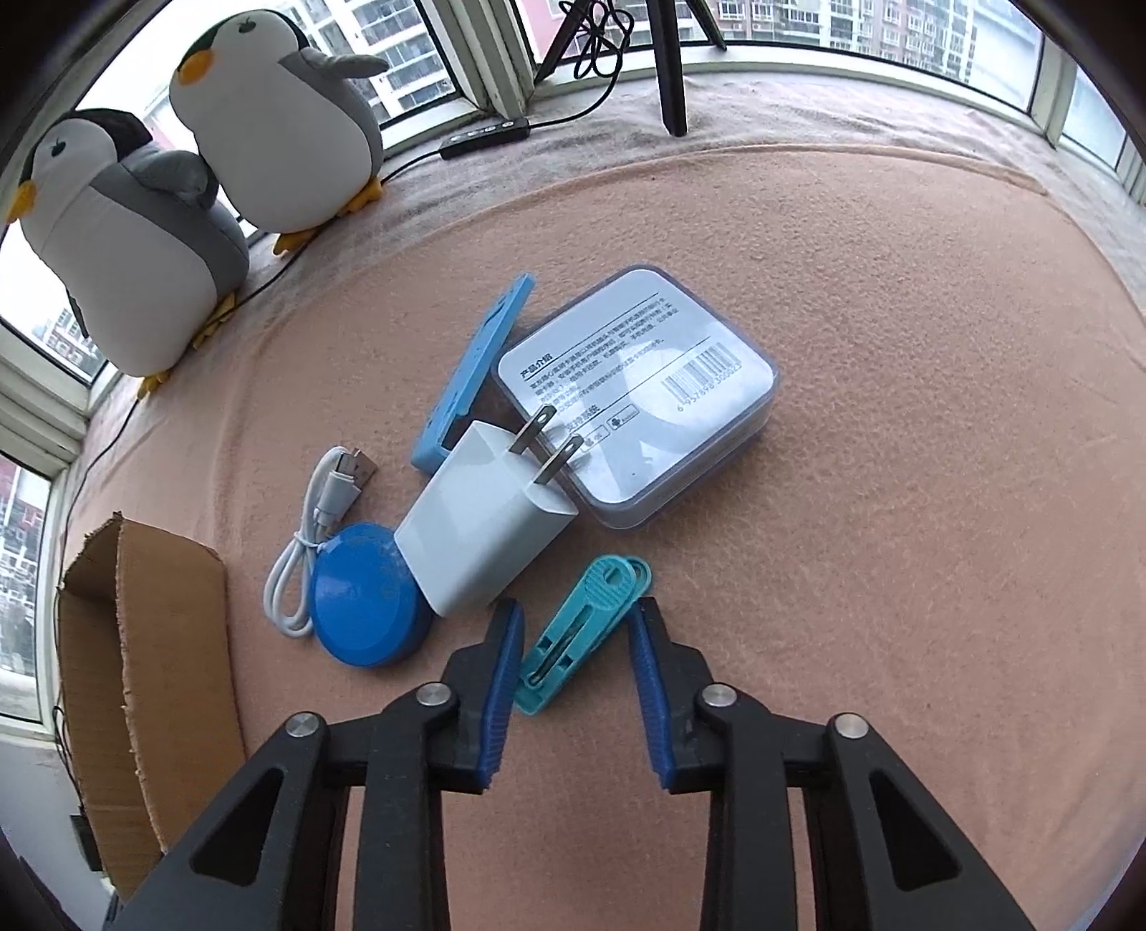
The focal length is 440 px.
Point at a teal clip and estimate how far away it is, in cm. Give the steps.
Location: (610, 586)
Edge pixels: (556, 613), (596, 648)
Size in the image = √((596 - 556)² + (648 - 613)²) = 53 px
Actual size ≈ 1.4 cm
Depth = focal length × actual size / size in the image = 440 × 1.4 / 53 = 11.6 cm
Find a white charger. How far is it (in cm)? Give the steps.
Location: (487, 512)
Edge pixels: (445, 461), (538, 553)
Size in the image = √((538 - 445)² + (553 - 461)²) = 131 px
Actual size ≈ 3.7 cm
Depth = focal length × actual size / size in the image = 440 × 3.7 / 131 = 12.4 cm
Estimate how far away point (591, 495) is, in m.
0.117
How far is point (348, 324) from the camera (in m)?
0.201
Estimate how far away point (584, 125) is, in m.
0.233
